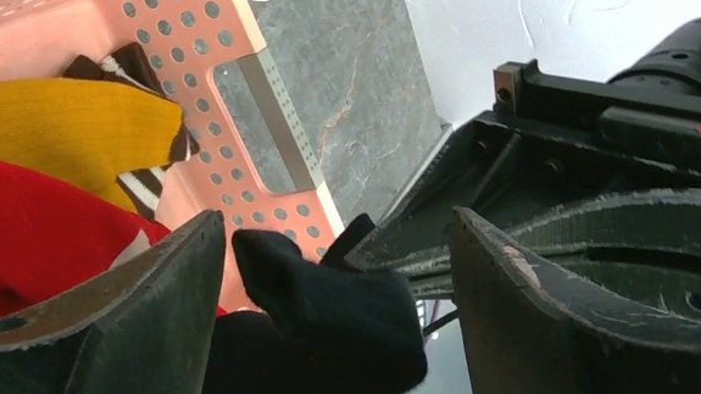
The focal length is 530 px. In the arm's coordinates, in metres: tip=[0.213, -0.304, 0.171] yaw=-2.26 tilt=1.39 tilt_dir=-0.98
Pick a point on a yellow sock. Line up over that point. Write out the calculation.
Yellow sock: pixel (84, 131)
Spot straight below the gripper: (25, 265)
Error right in the image ≈ -0.015 m, after correcting for the viewing angle (in raw pixels, the point is right of the landing spot)
Error up in the image ≈ 0.046 m
Image right, in the arm's axes = (cos(yaw), sin(yaw)) = (cos(-2.26), sin(-2.26)) = (-0.636, -0.772)
Image up, in the arm's axes = (-sin(yaw), cos(yaw)) = (0.772, -0.636)
Move = error right * image right + error up * image up = -0.015 * (-0.636, -0.772) + 0.046 * (0.772, -0.636) = (0.045, -0.018) m
Goal = tip + move = (0.213, -0.304) + (0.045, -0.018) = (0.258, -0.322) m
Distance to move = sqrt(0.045^2 + (-0.018)^2) = 0.048 m
Lined up already (within 0.02 m)? 0.048 >= 0.02, so no
